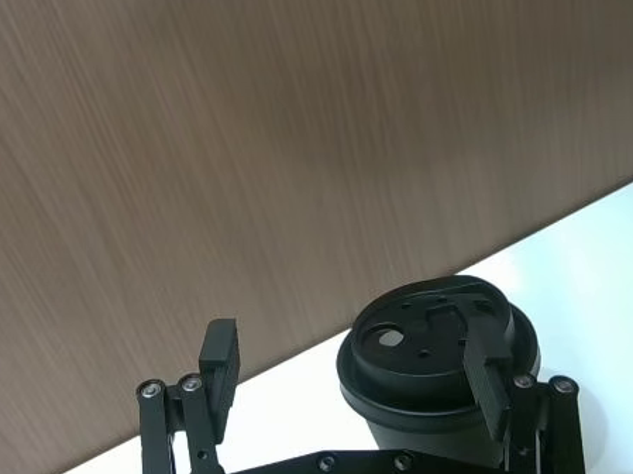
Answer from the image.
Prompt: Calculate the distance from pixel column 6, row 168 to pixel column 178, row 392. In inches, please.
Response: Straight line: 8.8 in.

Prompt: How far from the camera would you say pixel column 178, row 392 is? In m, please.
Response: Estimated at 0.160 m.

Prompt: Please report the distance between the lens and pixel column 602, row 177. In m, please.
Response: About 0.512 m.

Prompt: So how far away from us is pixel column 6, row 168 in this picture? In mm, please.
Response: About 317 mm from the camera.

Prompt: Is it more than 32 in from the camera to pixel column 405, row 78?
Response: no

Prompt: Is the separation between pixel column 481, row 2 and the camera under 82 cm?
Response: yes

